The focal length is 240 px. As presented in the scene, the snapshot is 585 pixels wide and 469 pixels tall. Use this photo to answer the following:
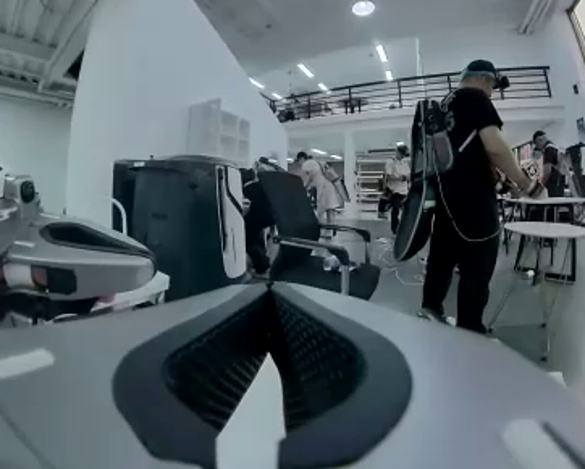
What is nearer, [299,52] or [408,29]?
[408,29]

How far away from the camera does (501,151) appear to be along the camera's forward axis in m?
0.929

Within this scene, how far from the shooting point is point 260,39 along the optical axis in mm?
5777

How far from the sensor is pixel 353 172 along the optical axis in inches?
233.71

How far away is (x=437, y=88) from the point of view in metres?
4.799

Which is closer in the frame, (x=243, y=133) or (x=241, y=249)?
(x=241, y=249)

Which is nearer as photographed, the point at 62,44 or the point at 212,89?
the point at 62,44

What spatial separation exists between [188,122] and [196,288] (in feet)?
7.230

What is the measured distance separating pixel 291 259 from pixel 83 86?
170.9 centimetres

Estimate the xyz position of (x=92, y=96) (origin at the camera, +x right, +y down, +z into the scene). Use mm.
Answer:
(-1296, -812, 1104)

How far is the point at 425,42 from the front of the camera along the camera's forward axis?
472.8 centimetres

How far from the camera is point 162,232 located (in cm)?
131.6

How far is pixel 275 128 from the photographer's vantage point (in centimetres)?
447.0

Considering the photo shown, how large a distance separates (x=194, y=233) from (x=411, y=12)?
275.86 inches

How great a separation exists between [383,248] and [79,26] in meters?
4.513

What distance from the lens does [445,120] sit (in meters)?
1.104

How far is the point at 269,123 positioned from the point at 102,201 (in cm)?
359.2

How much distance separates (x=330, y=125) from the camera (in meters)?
5.764

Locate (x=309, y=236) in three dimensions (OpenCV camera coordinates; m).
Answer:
(0.098, 0.015, 1.435)

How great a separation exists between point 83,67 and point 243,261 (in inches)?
68.93

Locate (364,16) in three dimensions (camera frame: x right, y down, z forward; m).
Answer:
(2.053, -5.536, 4.658)

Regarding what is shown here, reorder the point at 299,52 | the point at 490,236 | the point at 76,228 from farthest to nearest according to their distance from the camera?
the point at 299,52 → the point at 490,236 → the point at 76,228

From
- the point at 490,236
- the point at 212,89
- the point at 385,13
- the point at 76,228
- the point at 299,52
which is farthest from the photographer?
the point at 299,52
